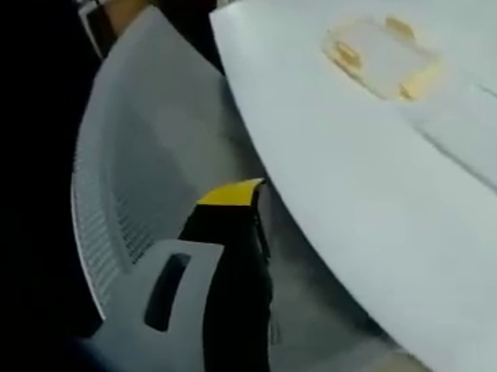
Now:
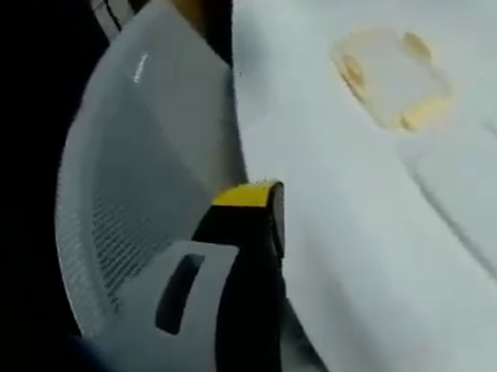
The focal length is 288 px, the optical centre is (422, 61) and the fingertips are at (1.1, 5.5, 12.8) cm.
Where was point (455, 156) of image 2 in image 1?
[457, 114]
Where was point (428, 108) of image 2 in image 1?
[423, 78]
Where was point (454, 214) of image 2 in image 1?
[471, 163]
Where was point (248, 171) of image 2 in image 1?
[260, 156]
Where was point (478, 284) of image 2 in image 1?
out of view
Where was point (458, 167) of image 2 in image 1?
[462, 123]
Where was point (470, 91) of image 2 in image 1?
[457, 59]
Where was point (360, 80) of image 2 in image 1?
[356, 61]
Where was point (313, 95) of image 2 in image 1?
[311, 81]
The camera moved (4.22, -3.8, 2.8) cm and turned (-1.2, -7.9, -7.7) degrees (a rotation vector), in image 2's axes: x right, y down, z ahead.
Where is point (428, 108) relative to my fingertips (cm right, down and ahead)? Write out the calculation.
Match in image 1: (423, 78)
Lens distortion: small
Without the rotation = (423, 78) rotated by (1.2, 7.9, 7.7) degrees = (461, 75)
Disparity in x = 461 - 428 = 33 px
Pixels from centre = 461 - 422 = 39 px
Depth = (focal length * move right - pixels from centre * move ahead) / disparity = (288 * 4.22 - 39 * 2.8) / 33 = (1215.36 - 109.2) / 33 = 1106.16 / 33 = 33.5 cm
Right of the camera = (x - centre x) * depth / focal length = (428 - 422) * 33.5 / 288 = 0.7 cm
Down from the camera = (y - centre y) * depth / focal length = (108 - 61) * 33.5 / 288 = 5.5 cm
Offset = (right, down, depth) - fingertips = (0.7, 5.5, 33.5) - (1.1, 5.5, 12.8) = (-0.4, 0.0, 20.7) cm
Would the fingertips close on that exact spot? no
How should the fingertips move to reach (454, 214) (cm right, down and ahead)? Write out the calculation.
Match in image 1: (471, 163)
Lens distortion: too large to triangulate
Depth ~ 23.3 cm
Right of the camera ~ 2.9 cm
Down from the camera ~ 13.8 cm
Offset = (right, down, depth) - fingertips = (2.9, 13.8, 23.3) - (1.1, 5.5, 12.8) = (1.8, 8.3, 10.5) cm
Would the fingertips close on that exact spot? no
